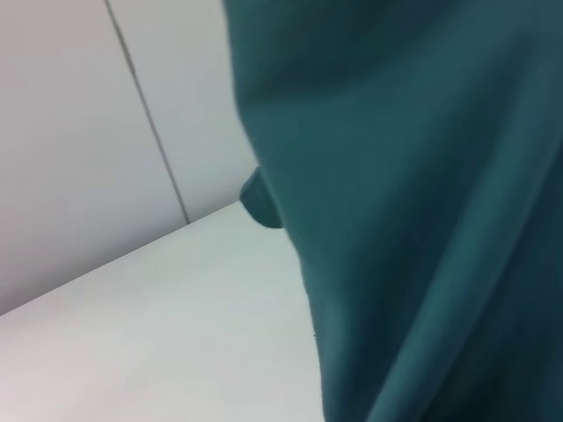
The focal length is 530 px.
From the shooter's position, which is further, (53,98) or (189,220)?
(189,220)

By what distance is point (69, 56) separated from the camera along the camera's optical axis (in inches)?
21.92

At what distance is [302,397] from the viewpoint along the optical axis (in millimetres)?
326

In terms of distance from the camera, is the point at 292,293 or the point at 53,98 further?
the point at 53,98

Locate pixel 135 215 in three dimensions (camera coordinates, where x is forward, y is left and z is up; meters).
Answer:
(0.633, 0.179, -0.003)

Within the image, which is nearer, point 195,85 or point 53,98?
point 53,98

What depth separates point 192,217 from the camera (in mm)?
675

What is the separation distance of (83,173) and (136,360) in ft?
0.859

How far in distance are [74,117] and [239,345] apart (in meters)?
0.329

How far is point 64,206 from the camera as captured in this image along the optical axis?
1.925ft

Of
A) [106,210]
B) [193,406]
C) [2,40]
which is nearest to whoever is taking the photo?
[193,406]

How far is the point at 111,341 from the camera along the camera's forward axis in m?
0.447

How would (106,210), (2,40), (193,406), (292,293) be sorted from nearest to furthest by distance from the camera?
1. (193,406)
2. (292,293)
3. (2,40)
4. (106,210)

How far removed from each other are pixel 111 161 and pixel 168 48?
0.144 metres

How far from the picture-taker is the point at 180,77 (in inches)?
24.73

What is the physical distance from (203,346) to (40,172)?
292 millimetres

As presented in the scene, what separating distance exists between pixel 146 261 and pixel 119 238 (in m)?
0.067

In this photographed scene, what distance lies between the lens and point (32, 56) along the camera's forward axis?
53.8 centimetres

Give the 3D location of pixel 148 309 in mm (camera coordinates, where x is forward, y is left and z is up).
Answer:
(480, 124, -87)

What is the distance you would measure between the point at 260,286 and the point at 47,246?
0.267 meters

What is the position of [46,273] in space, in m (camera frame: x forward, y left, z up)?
(0.591, 0.264, -0.067)

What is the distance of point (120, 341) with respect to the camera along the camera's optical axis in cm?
44.2

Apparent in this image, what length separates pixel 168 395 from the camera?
36.3 centimetres
